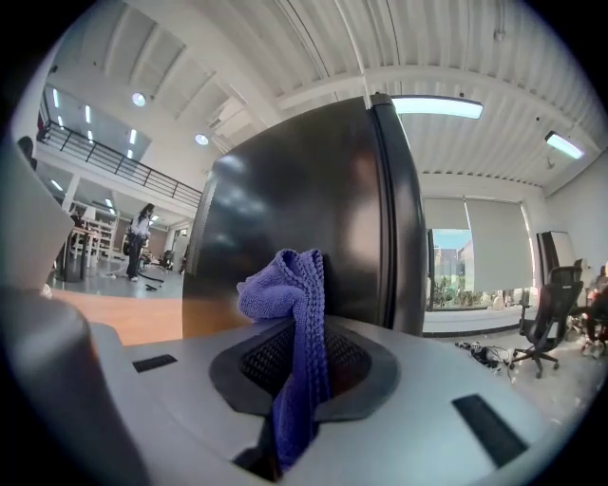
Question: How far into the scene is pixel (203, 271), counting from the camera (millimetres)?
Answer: 200

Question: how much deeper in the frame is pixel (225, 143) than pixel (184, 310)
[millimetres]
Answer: 4431

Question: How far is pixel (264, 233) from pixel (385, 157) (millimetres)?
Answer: 141

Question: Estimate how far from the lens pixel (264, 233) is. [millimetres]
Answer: 152

